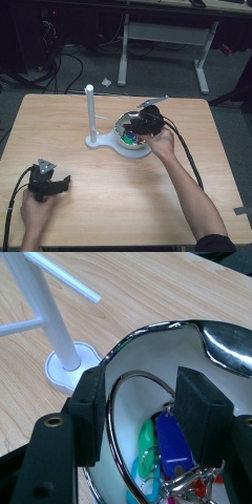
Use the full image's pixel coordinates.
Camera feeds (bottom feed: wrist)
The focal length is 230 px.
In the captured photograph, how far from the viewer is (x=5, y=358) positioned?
27.7 centimetres

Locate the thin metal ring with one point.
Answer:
[131,378]

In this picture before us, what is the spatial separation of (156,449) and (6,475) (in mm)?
116

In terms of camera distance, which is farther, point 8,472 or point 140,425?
point 140,425

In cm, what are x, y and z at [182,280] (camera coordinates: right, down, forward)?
(7.6, -13.2, 31.0)

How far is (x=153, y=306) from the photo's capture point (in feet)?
0.958

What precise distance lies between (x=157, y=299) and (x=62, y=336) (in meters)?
0.152

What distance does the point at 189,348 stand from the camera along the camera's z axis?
0.138 m

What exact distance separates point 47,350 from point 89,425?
22.2 centimetres

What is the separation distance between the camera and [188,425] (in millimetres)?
91

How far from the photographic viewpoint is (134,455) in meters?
0.166

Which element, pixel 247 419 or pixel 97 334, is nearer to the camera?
pixel 247 419

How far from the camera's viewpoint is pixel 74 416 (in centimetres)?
7.4

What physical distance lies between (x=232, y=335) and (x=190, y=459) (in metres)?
0.082

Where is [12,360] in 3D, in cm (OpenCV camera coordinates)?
(-13.8, -2.1, 27.4)

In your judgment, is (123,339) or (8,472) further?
(123,339)

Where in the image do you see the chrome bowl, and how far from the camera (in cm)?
(248, 352), 10.4 cm

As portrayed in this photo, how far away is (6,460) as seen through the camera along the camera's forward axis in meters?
0.065

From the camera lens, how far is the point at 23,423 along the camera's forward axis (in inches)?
8.99
